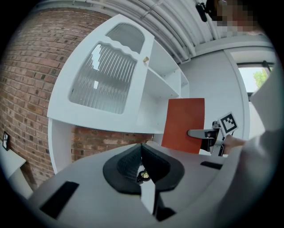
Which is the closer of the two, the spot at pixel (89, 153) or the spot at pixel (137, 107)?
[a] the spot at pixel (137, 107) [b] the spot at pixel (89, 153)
[a] the spot at pixel (137, 107)
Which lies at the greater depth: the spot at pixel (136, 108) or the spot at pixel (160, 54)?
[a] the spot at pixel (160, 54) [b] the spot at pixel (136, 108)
[a] the spot at pixel (160, 54)
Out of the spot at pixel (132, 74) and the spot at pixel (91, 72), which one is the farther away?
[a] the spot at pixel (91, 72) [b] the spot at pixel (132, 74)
[b] the spot at pixel (132, 74)
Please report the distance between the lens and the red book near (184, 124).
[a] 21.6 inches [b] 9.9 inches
[b] 9.9 inches
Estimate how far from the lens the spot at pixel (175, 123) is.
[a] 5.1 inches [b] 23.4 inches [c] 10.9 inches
[c] 10.9 inches
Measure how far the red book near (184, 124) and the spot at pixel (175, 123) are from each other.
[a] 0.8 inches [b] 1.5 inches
[b] 1.5 inches
